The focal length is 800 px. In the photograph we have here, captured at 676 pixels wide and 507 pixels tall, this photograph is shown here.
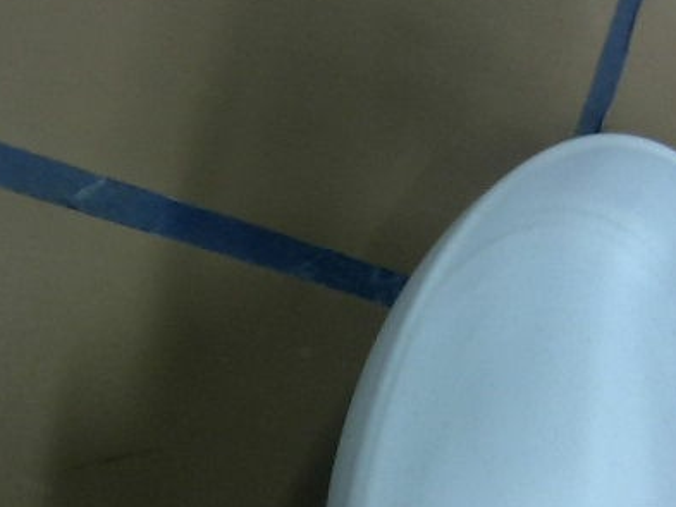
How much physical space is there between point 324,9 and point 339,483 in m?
0.116

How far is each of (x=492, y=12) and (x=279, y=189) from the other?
0.077 m

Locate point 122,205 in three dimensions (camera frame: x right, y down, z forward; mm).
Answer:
(-50, -11, 184)

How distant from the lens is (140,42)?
0.182 m

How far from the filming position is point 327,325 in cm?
20.7

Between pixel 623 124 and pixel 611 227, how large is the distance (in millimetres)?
48

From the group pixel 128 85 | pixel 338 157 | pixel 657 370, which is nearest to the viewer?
pixel 128 85

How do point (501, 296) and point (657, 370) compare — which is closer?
point (501, 296)

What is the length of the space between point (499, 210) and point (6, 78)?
11.5 cm

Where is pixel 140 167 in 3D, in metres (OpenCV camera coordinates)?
(-0.046, -0.020, 0.185)

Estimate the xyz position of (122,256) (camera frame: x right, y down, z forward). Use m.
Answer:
(-0.051, 0.001, 0.185)

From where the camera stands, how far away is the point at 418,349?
0.181 m

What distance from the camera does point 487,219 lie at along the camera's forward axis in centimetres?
18.7

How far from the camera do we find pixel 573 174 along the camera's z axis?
0.644 feet

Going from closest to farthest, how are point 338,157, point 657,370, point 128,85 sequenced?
1. point 128,85
2. point 338,157
3. point 657,370

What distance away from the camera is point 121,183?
183mm

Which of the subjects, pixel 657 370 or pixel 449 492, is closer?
pixel 449 492

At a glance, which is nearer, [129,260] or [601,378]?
[129,260]

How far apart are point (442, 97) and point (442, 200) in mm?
27

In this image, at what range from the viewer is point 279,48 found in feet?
0.645

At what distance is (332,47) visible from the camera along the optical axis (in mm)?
202

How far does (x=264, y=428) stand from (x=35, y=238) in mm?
74

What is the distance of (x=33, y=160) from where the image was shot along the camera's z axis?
174 millimetres
